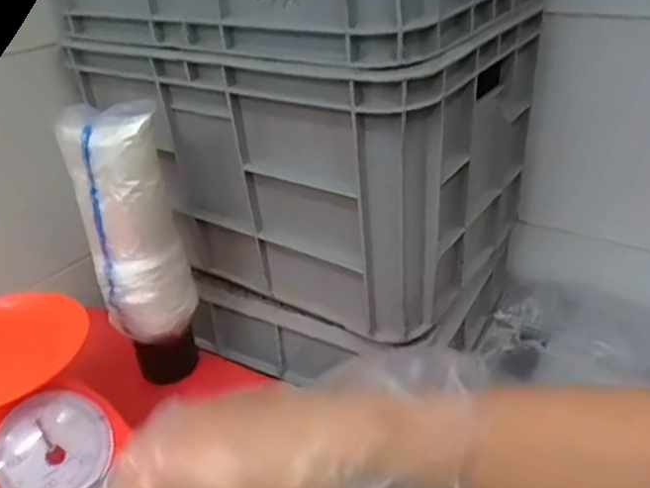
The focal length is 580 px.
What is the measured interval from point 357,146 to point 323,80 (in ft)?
0.208

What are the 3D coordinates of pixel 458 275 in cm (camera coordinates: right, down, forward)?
(15.0, 3.6, 65.3)

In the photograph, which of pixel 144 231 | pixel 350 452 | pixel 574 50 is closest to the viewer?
pixel 350 452

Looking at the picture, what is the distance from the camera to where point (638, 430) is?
0.276 meters

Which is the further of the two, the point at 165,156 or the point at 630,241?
the point at 630,241

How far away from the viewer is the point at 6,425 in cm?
53.6

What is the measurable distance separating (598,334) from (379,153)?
0.378 m

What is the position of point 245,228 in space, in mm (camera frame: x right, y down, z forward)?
(-91, -18, 666)

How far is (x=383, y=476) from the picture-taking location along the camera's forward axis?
25.9 cm

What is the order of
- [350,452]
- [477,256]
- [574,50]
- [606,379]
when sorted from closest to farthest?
[350,452] → [574,50] → [606,379] → [477,256]

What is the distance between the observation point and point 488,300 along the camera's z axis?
2.621 feet

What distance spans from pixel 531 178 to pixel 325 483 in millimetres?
599

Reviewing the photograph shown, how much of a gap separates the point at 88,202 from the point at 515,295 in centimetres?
53.9

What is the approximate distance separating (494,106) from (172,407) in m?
0.521

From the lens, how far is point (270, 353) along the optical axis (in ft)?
2.448

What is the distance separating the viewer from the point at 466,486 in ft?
0.887

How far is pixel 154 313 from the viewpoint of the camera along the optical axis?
61.9 centimetres

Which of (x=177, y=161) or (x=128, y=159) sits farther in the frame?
(x=177, y=161)

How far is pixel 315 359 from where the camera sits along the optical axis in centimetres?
70.1

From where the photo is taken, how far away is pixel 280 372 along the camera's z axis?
2.433 feet

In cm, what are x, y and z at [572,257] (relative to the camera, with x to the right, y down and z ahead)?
(38.1, 2.1, 89.9)

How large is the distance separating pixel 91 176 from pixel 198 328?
317 millimetres
